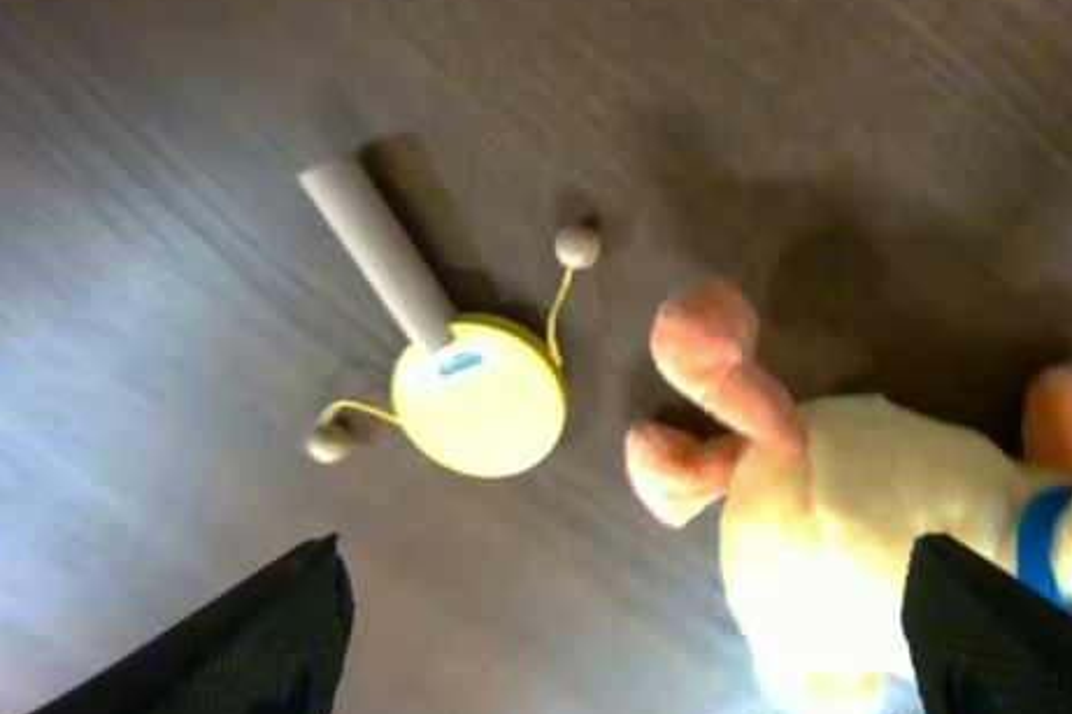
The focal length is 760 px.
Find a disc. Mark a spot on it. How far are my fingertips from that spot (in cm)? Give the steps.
Where the fingertips would meet: pixel (626, 579), depth: about 9.5 cm
Disc: pixel (482, 389), depth: about 21.6 cm
Forward = object depth - fingertip depth = 21.6 - 9.5 = 12.1 cm
Right of the fingertips: about -4.2 cm
Down from the fingertips: about -1.2 cm
Straight-line distance = sqrt(forward^2 + right^2 + down^2) = sqrt(12.1^2 + (-4.2)^2 + (-1.2)^2) = 12.9 cm
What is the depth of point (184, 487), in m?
0.259
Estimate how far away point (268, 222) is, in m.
0.223
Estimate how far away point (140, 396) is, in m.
0.250
